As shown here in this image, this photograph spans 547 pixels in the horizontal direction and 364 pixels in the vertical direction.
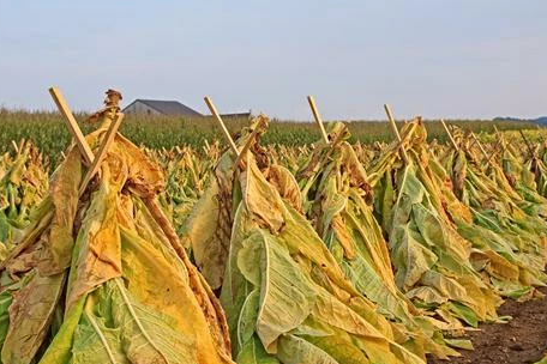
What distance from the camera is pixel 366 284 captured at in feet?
21.7

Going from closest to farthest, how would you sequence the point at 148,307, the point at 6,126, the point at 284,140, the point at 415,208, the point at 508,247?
1. the point at 148,307
2. the point at 415,208
3. the point at 508,247
4. the point at 6,126
5. the point at 284,140

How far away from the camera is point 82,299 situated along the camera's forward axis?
3437mm

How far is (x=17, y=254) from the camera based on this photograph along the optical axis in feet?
12.7

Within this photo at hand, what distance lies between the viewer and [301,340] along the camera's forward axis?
4779 millimetres

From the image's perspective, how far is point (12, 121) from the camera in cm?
2822

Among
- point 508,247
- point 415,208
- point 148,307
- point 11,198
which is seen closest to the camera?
point 148,307

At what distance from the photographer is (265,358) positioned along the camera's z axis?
186 inches

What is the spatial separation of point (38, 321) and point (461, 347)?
409cm

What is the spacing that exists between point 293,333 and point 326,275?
69 cm

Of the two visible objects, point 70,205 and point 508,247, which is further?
point 508,247

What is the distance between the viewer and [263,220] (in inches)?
208

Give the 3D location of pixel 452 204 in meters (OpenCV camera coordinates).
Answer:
(1.84, 0.23, 9.53)

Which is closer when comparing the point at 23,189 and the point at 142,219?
the point at 142,219

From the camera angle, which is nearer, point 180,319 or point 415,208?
point 180,319

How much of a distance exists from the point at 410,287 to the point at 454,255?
0.60 meters

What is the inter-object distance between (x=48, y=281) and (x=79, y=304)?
25 centimetres

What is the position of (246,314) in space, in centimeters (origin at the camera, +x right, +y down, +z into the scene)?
(-14, 70, 487)

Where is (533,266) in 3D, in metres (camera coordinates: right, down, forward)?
(2.86, 0.93, 10.24)

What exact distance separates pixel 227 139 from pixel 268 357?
4.74 ft

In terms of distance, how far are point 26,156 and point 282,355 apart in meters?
8.91

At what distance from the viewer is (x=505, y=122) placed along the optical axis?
69.6 meters

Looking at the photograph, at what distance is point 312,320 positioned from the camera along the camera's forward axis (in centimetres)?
500
